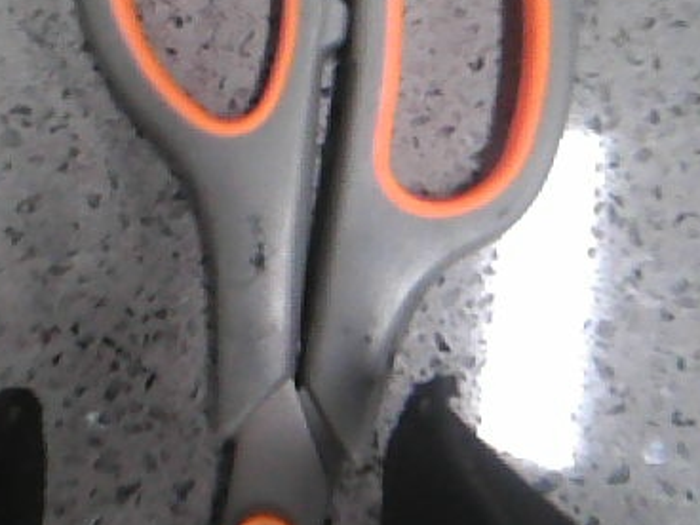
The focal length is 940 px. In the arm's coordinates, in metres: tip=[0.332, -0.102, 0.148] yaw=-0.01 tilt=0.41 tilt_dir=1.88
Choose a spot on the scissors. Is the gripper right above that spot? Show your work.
Scissors: pixel (318, 288)
Spot straight below the gripper: (237, 413)
Error right in the picture ≈ 0.012 m
Error up in the picture ≈ 0.019 m
Picture right, in the arm's axes = (cos(yaw), sin(yaw)) = (cos(-0.01), sin(-0.01)) = (1.000, -0.010)
Picture up, in the arm's axes = (-sin(yaw), cos(yaw)) = (0.010, 1.000)
Move = error right × picture right + error up × picture up = 0.012 × (1.000, -0.010) + 0.019 × (0.010, 1.000) = (0.012, 0.019) m
New position = tip + move = (0.332, -0.102) + (0.012, 0.019) = (0.344, -0.083) m
Length of the move = √(0.012² + 0.019²) = 0.022 m
Lined up (within 0.02 m)? 0.022 ≥ 0.02, so no
